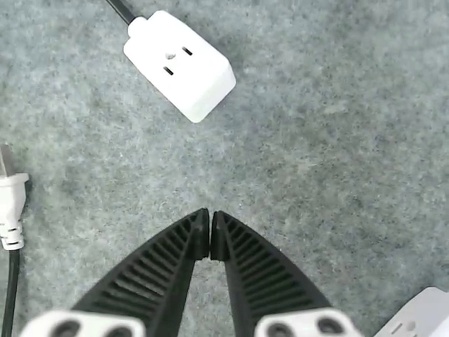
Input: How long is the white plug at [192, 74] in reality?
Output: About 61 millimeters.
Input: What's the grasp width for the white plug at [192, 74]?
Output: About 30 millimeters.
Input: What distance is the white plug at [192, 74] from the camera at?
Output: About 143 millimeters.
